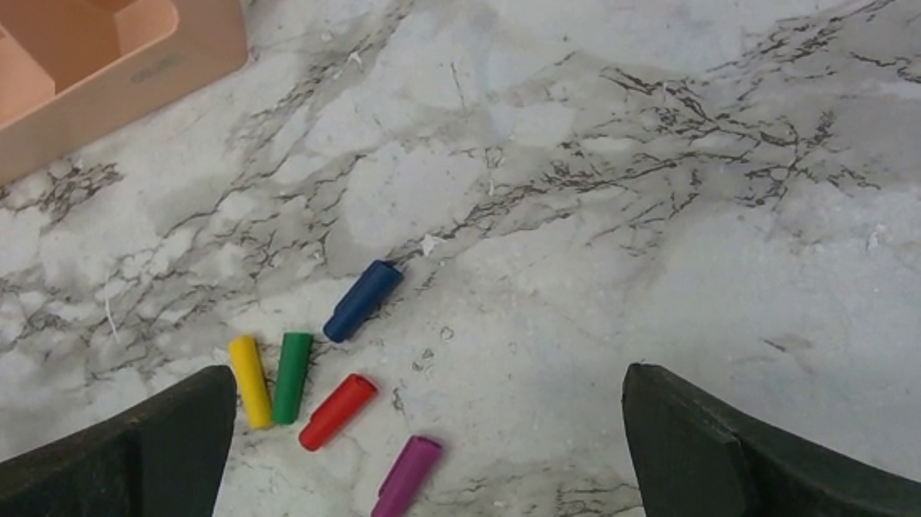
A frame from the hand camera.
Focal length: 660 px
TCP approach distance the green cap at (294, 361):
80 mm
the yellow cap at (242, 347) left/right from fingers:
89 mm to the left
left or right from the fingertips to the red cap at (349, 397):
Left
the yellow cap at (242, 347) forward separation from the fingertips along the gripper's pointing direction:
92 mm
